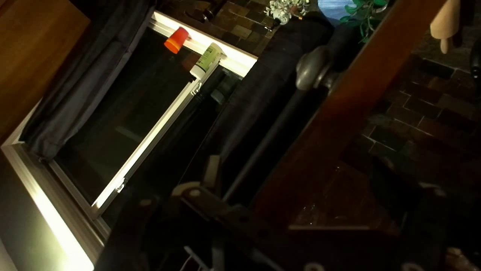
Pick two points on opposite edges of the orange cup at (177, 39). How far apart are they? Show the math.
True span: about 13.1 cm
Edge pixels: (169, 49), (186, 30)
Span in the image = sqrt((186 - 169)^2 + (49 - 30)^2) = 25 px
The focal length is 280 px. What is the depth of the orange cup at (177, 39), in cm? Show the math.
Depth = focal length * true span / span in the image = 280 * 13.1 / 25 = 146.7 cm
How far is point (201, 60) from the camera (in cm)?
127.5
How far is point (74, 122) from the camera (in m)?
1.48
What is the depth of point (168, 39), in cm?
137.5
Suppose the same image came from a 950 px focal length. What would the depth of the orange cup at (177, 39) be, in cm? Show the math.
Depth = focal length * true span / span in the image = 950 * 13.1 / 25 = 497.8 cm
